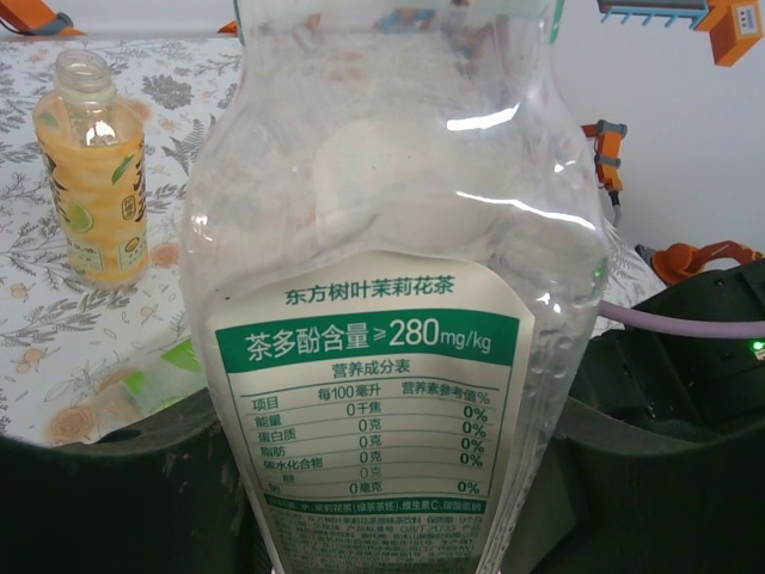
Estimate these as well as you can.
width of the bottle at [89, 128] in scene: 0.062 metres
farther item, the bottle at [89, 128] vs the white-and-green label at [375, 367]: The bottle
